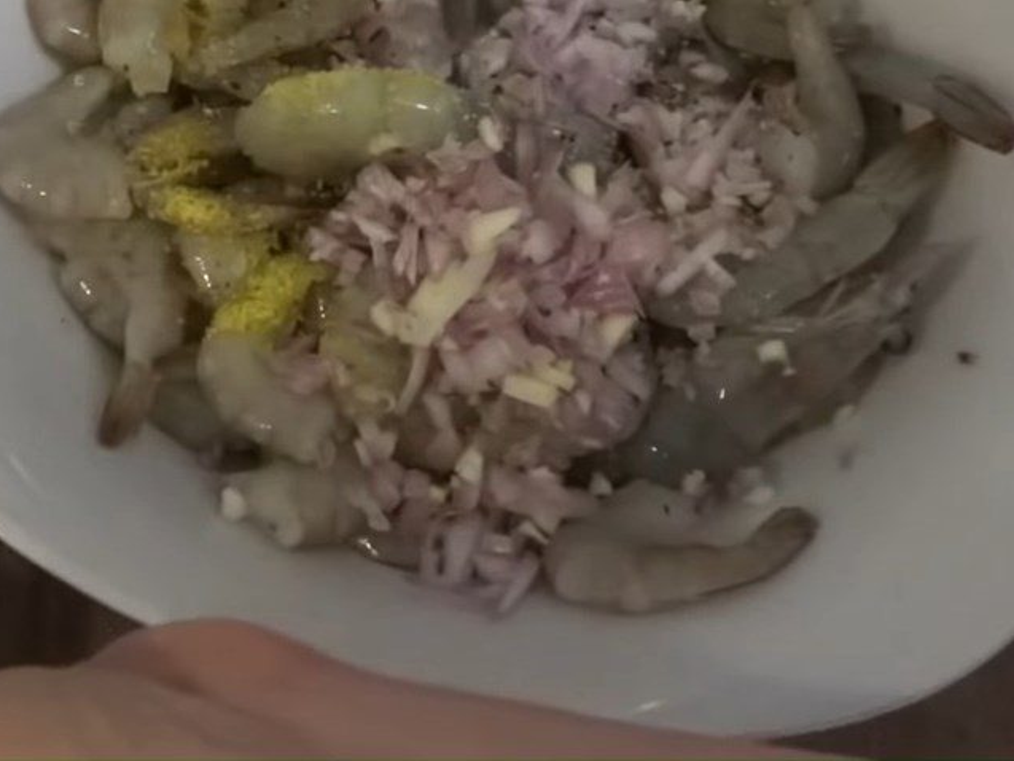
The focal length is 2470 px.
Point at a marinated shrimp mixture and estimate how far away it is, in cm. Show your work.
Pixel: (478, 201)
Edges: (16, 105), (908, 304)
Size in pixels = sqrt((908 - 16)**2 + (304 - 105)**2) = 914 px
Physical size ~ 19.8 cm
Depth = focal length * physical size / size in pixels = 2470 * 19.8 / 914 = 53.5 cm
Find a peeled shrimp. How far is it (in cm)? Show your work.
Pixel: (768, 381)
Edges: (624, 476), (936, 260)
Size in pixels = sqrt((936 - 624)**2 + (476 - 260)**2) = 379 px
Physical size ~ 8.0 cm
Depth = focal length * physical size / size in pixels = 2470 * 8.0 / 379 = 52.1 cm
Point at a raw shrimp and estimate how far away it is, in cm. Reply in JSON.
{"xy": [811, 58], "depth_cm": 54.4}
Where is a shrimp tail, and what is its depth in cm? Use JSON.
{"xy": [935, 94], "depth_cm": 53.5}
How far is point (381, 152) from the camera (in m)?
0.54
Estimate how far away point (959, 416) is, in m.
0.50
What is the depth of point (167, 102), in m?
0.55
